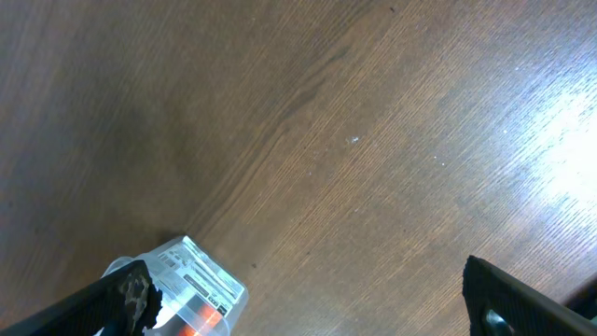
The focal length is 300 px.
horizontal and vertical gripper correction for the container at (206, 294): Left by 9cm / down by 17cm
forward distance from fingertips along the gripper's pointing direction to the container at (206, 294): 15cm
